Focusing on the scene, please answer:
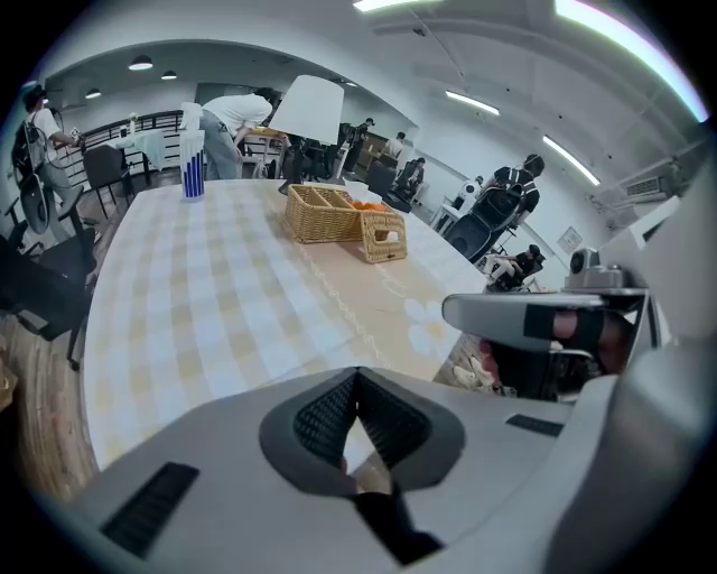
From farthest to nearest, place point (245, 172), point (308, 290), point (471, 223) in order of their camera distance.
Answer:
point (245, 172), point (471, 223), point (308, 290)

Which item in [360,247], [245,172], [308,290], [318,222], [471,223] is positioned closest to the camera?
[308,290]

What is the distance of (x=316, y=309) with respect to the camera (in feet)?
0.87

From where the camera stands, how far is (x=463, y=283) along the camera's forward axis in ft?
1.84

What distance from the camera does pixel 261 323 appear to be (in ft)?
0.70

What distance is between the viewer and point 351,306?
298mm

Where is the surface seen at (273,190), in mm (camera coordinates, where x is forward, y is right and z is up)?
(504, -287, 331)

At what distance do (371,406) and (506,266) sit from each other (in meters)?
3.58

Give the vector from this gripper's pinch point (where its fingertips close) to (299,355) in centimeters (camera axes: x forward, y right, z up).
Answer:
(9.7, -8.4, -3.9)

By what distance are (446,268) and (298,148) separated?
0.65 metres

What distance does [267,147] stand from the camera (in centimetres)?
234.8

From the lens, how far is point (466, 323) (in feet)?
0.33

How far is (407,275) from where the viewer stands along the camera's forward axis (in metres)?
0.44

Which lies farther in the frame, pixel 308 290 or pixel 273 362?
pixel 308 290

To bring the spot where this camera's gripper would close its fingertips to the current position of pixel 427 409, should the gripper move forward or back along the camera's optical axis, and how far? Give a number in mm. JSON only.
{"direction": "back", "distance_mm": 53}

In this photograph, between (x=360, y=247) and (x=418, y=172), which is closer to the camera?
(x=360, y=247)

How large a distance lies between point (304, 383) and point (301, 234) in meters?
0.33

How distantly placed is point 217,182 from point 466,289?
0.93 m

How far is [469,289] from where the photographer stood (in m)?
0.54

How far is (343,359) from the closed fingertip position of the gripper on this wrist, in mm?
130

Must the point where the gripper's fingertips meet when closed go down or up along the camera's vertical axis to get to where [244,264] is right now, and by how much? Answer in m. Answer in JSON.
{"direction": "up", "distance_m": 0.092}

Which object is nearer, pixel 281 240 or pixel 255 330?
pixel 255 330

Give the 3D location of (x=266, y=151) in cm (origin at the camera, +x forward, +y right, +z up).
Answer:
(238.1, -165.8, 244.2)

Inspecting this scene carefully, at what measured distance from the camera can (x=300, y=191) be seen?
1.256ft

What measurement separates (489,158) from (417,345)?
537.8 centimetres

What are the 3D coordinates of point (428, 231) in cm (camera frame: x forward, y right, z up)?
(80.9, 36.5, 27.9)

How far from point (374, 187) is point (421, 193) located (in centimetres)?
450.9
